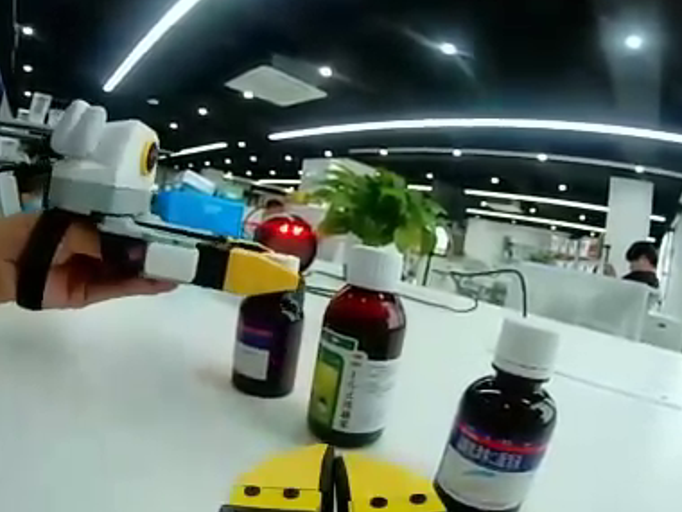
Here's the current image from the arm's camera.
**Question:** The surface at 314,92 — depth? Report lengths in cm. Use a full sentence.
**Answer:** Looking through the camera, the surface at 314,92 is about 405.1cm away.

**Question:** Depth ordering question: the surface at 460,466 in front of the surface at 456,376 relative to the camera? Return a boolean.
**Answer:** True

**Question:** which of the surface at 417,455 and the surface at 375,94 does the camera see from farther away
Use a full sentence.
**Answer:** Of the surface at 417,455 and the surface at 375,94, the camera is farther from the surface at 375,94.

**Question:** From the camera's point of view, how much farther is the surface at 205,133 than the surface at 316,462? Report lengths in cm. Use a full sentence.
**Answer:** The distance from the camera to the surface at 205,133 minus the distance to the surface at 316,462 comes out to 521.9cm.

